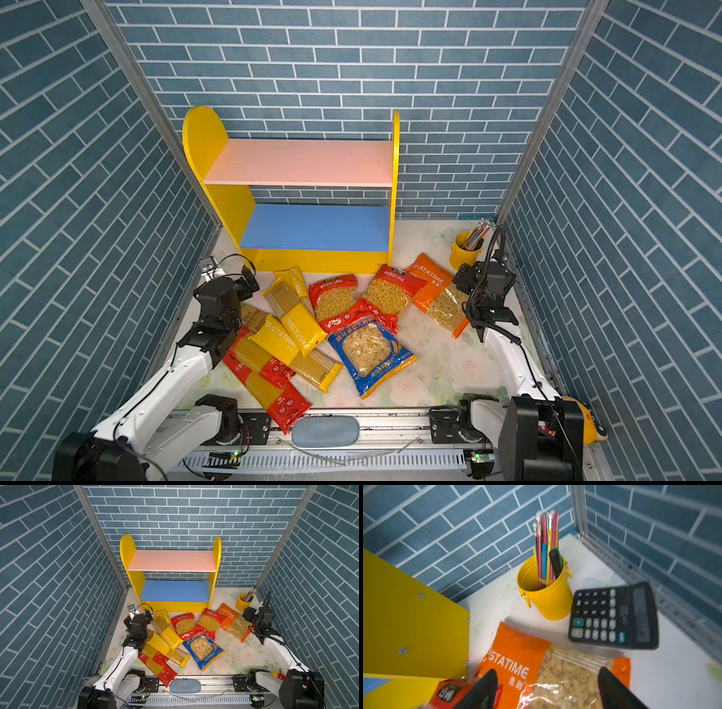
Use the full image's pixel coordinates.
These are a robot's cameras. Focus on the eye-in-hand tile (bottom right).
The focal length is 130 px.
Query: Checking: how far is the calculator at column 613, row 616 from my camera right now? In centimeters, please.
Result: 24.0 cm
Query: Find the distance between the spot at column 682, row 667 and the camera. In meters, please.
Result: 0.194 m
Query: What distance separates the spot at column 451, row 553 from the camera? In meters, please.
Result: 0.397 m
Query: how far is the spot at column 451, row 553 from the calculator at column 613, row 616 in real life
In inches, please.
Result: 19.0 in
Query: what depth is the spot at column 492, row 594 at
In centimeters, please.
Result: 42.3 cm
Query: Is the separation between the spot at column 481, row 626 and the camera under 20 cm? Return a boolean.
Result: false
